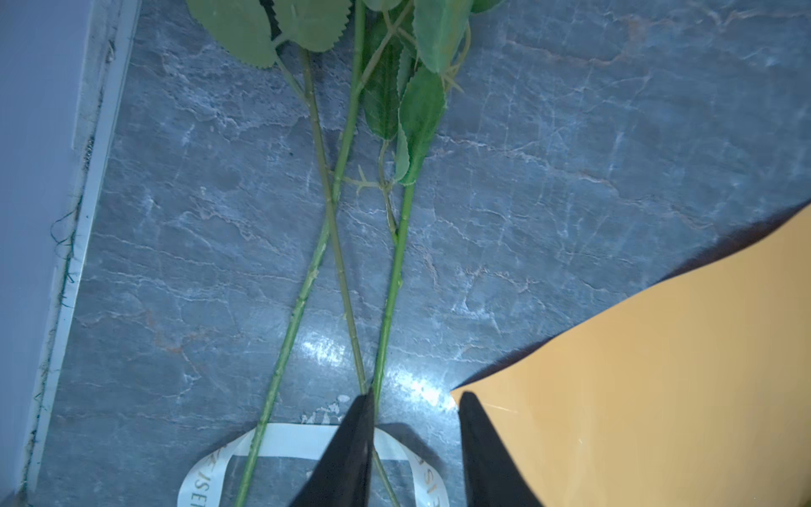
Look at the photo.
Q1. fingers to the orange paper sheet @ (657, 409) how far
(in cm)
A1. 21.3 centimetres.

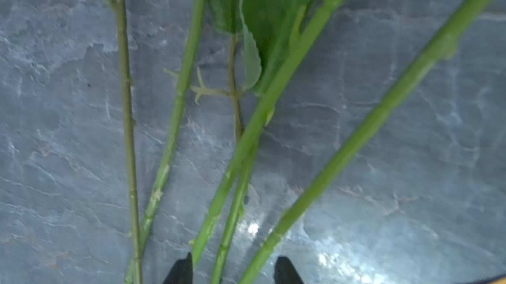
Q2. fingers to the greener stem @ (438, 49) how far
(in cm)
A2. 10.5 centimetres.

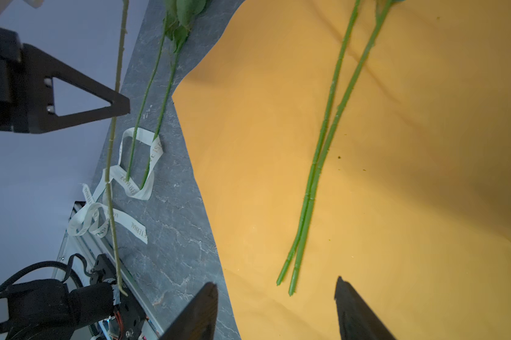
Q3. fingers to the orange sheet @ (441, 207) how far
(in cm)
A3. 17.1 centimetres.

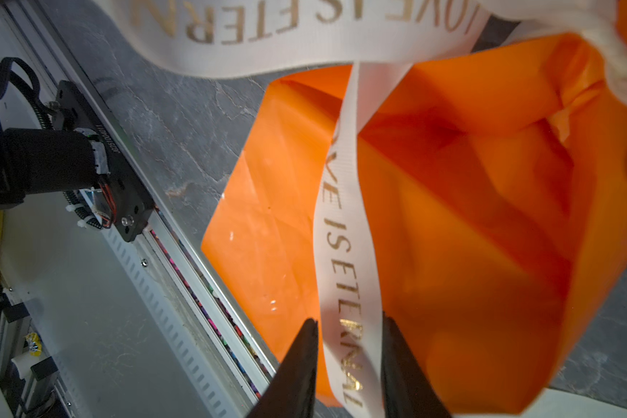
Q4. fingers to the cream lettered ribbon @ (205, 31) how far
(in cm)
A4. 10.0 centimetres.

